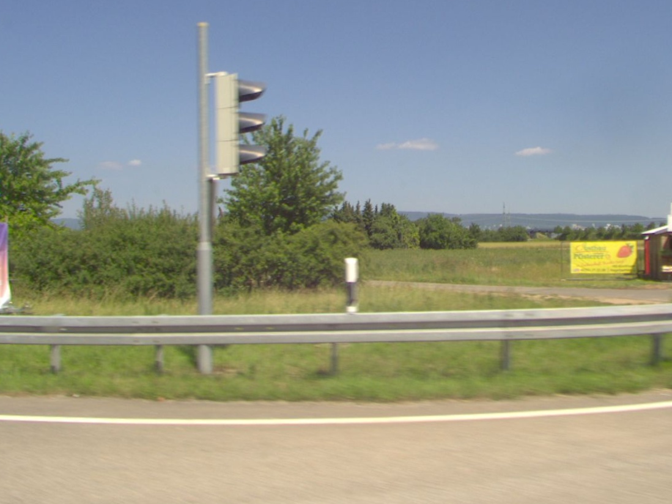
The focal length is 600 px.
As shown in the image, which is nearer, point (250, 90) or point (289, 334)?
point (289, 334)

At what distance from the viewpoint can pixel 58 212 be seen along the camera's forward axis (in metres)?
21.1

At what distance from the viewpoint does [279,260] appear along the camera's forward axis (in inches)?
779

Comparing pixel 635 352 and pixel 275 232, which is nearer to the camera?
pixel 635 352

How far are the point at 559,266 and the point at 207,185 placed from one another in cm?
3330

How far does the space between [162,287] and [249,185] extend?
480cm

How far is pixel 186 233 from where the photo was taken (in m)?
20.2

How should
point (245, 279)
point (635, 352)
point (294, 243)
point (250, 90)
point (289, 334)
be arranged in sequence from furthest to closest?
point (294, 243) → point (245, 279) → point (635, 352) → point (250, 90) → point (289, 334)

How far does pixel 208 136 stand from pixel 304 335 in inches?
101

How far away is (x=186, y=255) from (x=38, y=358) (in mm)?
11039

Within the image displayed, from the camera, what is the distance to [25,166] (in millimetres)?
21760

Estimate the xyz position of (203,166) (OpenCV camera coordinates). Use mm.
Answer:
(-1557, -972, 7110)

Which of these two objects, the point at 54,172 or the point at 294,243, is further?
the point at 54,172

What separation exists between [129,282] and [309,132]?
8.39 metres

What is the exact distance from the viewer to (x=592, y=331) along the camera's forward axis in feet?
20.9

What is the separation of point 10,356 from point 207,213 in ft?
11.9

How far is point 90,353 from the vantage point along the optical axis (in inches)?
336

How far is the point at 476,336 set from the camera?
6.28 meters

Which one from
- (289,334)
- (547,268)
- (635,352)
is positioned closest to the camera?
(289,334)

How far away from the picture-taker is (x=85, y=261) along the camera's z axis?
20221 millimetres

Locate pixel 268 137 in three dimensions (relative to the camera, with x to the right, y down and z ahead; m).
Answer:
(-2.59, -4.23, 22.96)

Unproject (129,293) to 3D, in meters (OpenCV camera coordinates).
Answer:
(-6.48, 1.24, 19.10)

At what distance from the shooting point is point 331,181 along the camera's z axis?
846 inches
